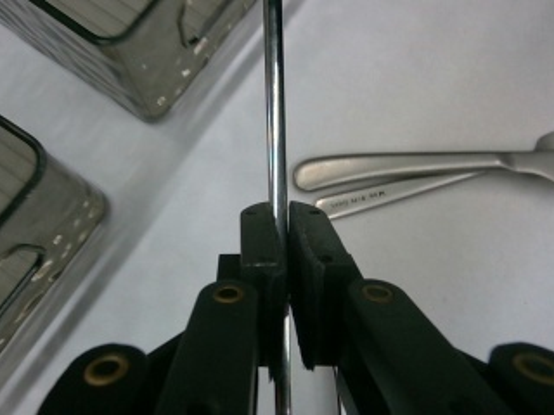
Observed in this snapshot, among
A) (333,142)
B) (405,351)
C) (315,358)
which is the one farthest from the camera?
(333,142)

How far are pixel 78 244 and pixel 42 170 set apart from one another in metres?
0.07

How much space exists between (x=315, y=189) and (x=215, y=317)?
0.15 metres

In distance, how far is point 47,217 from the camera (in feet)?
0.46

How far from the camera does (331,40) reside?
0.733 feet

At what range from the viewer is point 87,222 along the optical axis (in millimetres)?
174

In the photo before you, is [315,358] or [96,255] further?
[96,255]

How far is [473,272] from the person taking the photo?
20.8cm

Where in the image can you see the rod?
(276, 113)

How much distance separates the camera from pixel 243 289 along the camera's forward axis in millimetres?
69

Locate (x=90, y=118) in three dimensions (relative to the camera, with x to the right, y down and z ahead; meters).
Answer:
(-0.103, -0.049, 0.200)

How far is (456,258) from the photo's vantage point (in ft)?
0.69

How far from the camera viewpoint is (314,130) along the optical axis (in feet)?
0.70

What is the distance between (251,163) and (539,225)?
0.16m

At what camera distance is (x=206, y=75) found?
0.694 ft

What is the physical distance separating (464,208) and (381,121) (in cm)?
6.6

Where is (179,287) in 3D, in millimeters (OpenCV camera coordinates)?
(-51, 41, 190)

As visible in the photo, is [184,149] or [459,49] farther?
[459,49]
